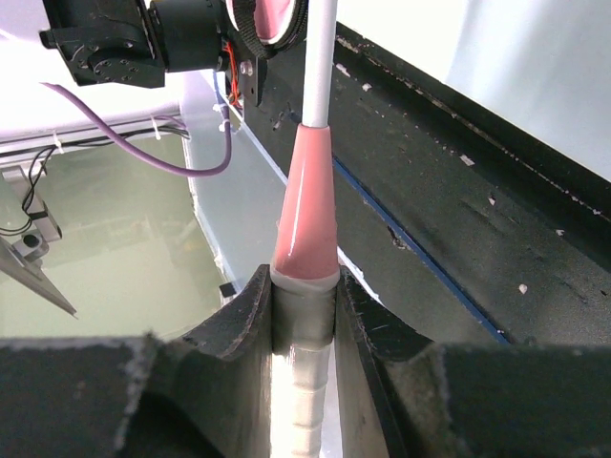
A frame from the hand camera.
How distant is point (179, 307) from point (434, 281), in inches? 38.2
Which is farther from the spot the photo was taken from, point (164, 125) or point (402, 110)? point (164, 125)
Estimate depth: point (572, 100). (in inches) 4.7
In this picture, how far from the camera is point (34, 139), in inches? 24.1
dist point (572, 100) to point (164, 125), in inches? 27.7
